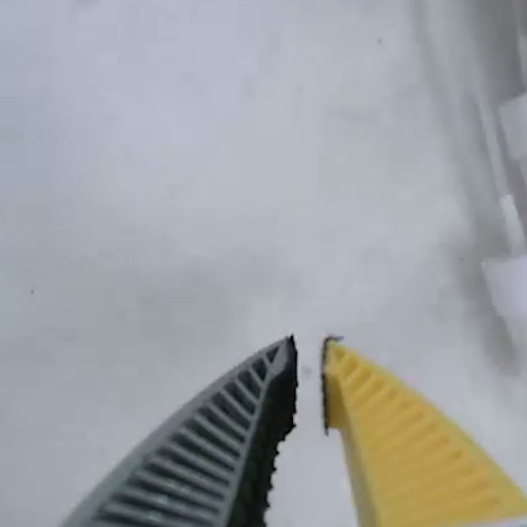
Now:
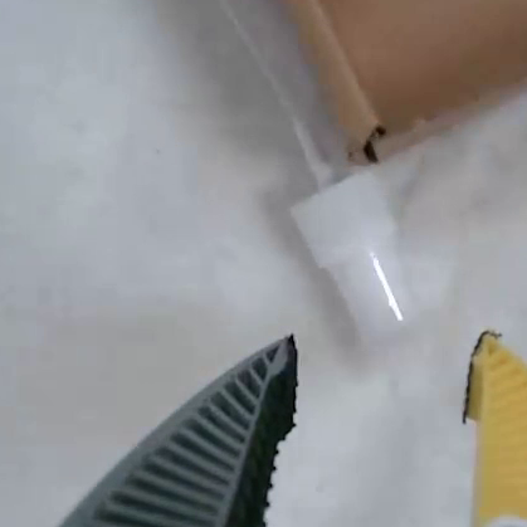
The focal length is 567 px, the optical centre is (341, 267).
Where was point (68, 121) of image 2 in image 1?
[389, 194]
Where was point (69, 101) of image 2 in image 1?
[396, 178]
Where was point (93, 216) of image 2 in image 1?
[383, 278]
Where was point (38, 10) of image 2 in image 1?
[395, 99]
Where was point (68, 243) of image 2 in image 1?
[353, 293]
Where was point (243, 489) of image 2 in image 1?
on the gripper
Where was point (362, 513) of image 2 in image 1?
out of view
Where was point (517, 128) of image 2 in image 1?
out of view
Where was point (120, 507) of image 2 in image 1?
on the gripper
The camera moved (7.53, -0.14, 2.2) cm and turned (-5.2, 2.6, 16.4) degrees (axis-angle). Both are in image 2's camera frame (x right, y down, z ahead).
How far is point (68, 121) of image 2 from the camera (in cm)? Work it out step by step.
In image 1: (389, 194)
Lens distortion: small
Corrected for the turn = (389, 194) rotated by (5.2, -2.6, -16.4) degrees = (334, 135)
Disparity in x = 334 − 68 = 266 px
Pixels from centre = 334 − 341 = -7 px
Depth = (focal length × move right − pixels from centre × move ahead) / disparity = (567 × 7.53 − (-7) × 2.2) / 266 = (4269.51 − (-15.4)) / 266 = 4284.91 / 266 = 16.1 cm
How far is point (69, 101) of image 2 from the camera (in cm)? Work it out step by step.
In image 1: (396, 178)
Lens distortion: small
Corrected for the turn = (396, 178) rotated by (5.2, -2.6, -16.4) degrees = (336, 117)
Disparity in x = 336 − 69 = 267 px
Pixels from centre = 336 − 341 = -5 px
Depth = (focal length × move right − pixels from centre × move ahead) / disparity = (567 × 7.53 − (-5) × 2.2) / 267 = (4269.51 − (-11)) / 267 = 4280.51 / 267 = 16.0 cm
